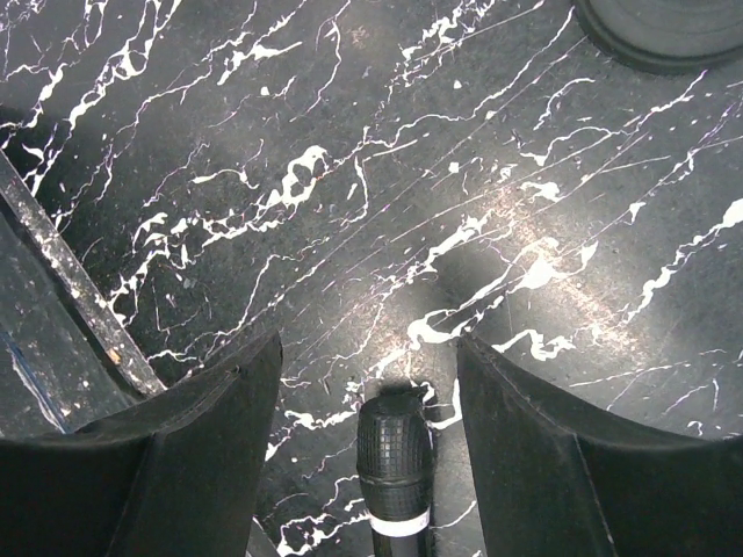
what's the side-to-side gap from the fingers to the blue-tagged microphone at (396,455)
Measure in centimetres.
1.5 to the right

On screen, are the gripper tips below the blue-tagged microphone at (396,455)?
no

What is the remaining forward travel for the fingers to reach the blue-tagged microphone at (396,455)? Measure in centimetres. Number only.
0.8

